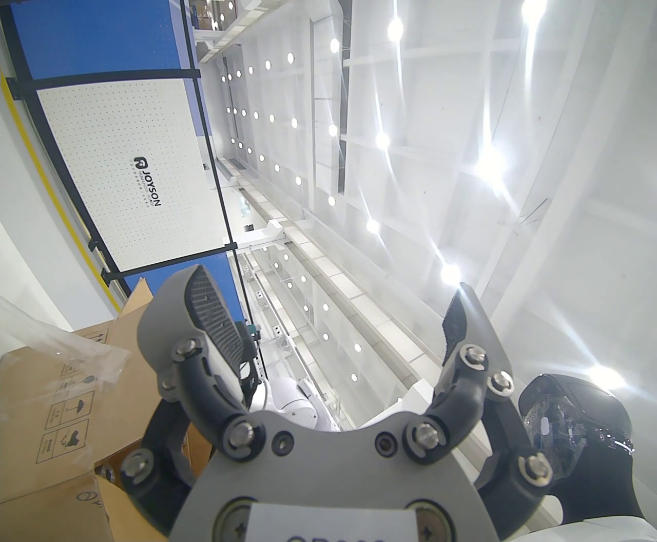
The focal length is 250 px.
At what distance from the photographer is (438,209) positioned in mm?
6306

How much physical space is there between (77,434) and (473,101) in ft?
21.766

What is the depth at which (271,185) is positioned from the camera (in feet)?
40.180

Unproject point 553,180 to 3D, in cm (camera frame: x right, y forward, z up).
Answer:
(399.2, 425.7, 166.3)

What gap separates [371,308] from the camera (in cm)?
859.8

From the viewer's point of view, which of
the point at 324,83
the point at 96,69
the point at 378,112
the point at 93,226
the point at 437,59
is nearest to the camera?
the point at 96,69

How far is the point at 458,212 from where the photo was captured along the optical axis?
19.585 ft

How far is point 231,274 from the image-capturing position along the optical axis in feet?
9.100

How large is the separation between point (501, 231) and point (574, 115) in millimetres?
2409

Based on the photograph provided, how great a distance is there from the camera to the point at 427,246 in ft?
22.545

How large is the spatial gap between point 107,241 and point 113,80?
4.082 ft

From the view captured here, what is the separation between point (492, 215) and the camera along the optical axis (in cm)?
538.4

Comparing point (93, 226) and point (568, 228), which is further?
point (568, 228)

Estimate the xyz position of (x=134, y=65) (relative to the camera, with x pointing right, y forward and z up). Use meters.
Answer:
(-1.407, 1.564, 1.434)

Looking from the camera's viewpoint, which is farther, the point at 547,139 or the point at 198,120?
the point at 547,139

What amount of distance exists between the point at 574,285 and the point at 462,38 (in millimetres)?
5229

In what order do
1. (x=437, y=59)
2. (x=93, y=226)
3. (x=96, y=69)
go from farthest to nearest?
1. (x=437, y=59)
2. (x=93, y=226)
3. (x=96, y=69)

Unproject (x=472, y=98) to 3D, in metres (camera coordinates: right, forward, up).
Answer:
(2.807, 4.811, 3.541)

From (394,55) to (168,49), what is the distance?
20.401 feet

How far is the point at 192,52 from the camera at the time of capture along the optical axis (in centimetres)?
169.6

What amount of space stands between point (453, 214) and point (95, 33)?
256.87 inches

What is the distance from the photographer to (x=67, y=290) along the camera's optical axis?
1.522 meters

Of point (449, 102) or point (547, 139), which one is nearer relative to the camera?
point (547, 139)
